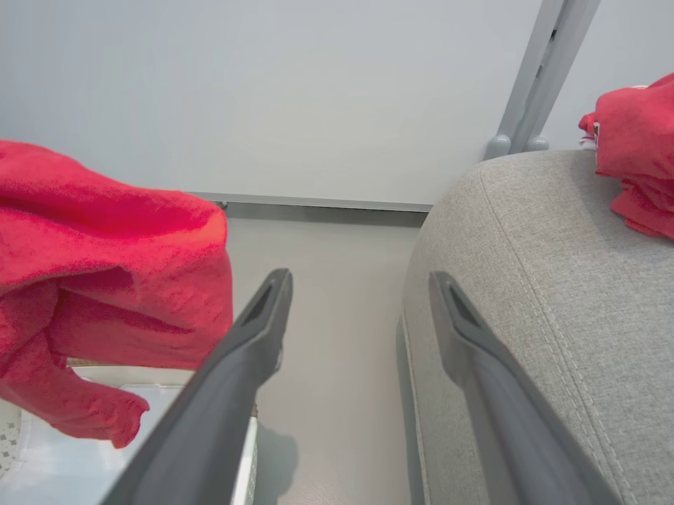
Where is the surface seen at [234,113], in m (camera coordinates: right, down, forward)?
(-0.174, -0.238, 0.588)

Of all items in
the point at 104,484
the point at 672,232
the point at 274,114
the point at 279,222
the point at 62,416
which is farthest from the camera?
the point at 279,222

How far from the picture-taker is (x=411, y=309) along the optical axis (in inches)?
16.16

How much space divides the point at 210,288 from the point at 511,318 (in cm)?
19.3

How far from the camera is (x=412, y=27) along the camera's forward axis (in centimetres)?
48.7

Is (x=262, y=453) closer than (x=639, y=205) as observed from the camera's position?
No

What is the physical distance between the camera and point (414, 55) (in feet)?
1.680

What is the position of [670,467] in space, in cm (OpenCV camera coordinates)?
(15.1, 9.7, 14.2)

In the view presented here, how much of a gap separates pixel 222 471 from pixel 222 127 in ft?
2.065

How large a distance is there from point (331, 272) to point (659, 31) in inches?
25.25

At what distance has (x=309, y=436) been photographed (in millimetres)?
459

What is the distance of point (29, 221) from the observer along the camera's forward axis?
0.126m

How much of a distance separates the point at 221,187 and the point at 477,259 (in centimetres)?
56.0

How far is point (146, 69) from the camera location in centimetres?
54.1

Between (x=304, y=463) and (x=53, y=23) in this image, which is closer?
(x=304, y=463)

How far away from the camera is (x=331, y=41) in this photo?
1.659 ft

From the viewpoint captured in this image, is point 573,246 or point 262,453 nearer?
point 573,246

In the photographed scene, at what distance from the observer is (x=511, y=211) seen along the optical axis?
0.283 meters

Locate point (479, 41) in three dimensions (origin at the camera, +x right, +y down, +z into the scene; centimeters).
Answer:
(21.1, -31.4, 49.5)

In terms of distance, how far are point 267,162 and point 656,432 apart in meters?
0.628

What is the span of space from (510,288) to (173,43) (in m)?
0.574

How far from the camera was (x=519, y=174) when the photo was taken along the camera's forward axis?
314mm

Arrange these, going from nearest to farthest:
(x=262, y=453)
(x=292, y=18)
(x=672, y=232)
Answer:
(x=672, y=232)
(x=262, y=453)
(x=292, y=18)
